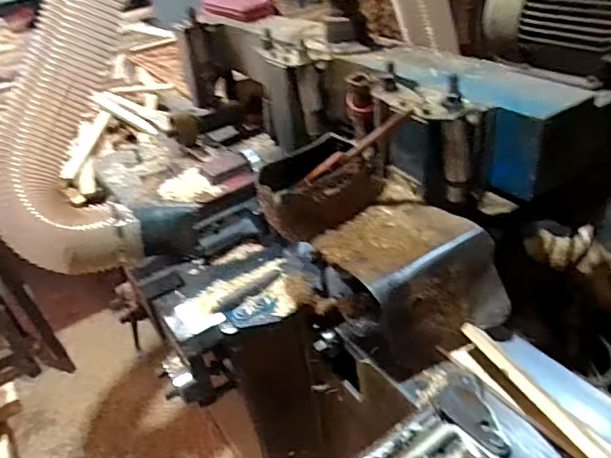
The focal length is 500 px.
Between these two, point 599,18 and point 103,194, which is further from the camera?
point 103,194

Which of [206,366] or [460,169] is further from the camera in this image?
[206,366]

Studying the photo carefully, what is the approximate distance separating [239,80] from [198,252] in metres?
0.757

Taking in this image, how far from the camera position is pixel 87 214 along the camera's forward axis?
96.1cm

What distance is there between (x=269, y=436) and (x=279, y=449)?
0.049 m

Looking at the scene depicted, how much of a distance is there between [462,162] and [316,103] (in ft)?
1.261

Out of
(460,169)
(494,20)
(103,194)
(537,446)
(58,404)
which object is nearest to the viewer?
(537,446)

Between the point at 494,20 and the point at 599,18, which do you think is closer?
the point at 599,18

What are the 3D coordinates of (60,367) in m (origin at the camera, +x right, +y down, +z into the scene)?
(-0.922, 0.520, 1.871)

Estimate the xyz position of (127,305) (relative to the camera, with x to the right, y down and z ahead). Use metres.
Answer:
(-0.399, 0.171, 1.117)

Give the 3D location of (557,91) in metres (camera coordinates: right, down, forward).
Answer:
(0.390, -0.213, 0.770)

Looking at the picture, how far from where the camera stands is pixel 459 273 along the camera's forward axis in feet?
2.372

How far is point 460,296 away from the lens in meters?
0.744

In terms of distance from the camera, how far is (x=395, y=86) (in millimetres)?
833

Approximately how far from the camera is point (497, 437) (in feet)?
2.158

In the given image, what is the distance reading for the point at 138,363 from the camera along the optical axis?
5.689ft

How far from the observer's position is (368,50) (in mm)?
1052

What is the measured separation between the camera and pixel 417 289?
700mm

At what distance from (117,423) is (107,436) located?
4.7cm

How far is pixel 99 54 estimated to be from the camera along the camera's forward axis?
0.947 metres

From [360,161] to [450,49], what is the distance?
0.722 metres

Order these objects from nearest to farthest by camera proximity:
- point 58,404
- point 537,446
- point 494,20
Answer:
point 537,446
point 494,20
point 58,404

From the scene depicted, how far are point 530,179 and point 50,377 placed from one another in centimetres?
180.0
